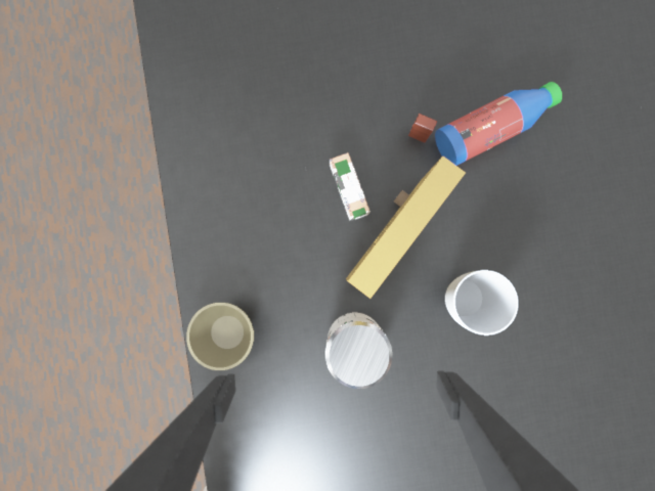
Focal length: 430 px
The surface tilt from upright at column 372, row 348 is 90°.
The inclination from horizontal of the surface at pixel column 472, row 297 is 0°.
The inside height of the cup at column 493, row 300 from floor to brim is 8.1 centimetres.
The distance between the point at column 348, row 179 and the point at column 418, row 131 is 11.2 centimetres.
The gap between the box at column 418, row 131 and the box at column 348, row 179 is 9.0 centimetres.
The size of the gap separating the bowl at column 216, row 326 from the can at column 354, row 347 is 9.3 centimetres.
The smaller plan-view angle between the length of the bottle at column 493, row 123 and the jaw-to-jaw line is 26°.
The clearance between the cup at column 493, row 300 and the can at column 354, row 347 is 8.3 centimetres.
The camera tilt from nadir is 4°.
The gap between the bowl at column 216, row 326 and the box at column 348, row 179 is 18.2 centimetres.
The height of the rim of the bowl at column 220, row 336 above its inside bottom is 3.6 centimetres.
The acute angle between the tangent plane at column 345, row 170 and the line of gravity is 90°.
